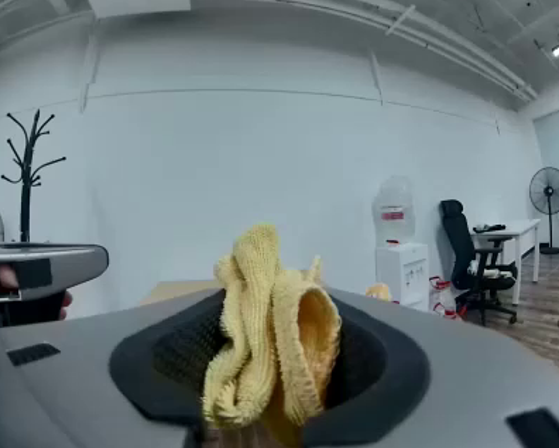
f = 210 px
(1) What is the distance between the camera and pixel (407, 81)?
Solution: The camera is separated from pixel (407, 81) by 1863 millimetres.
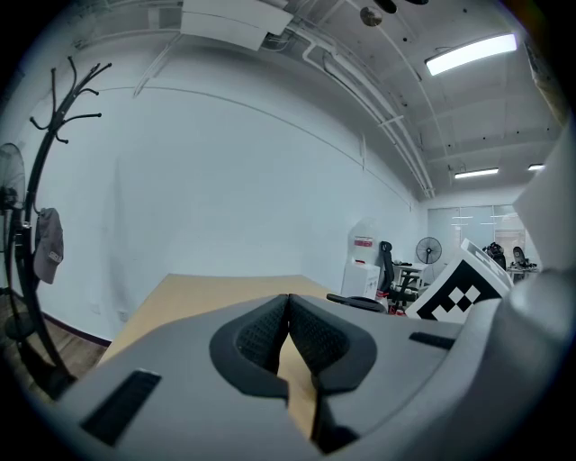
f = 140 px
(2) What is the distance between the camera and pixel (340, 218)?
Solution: The camera is separated from pixel (340, 218) by 1456 millimetres.
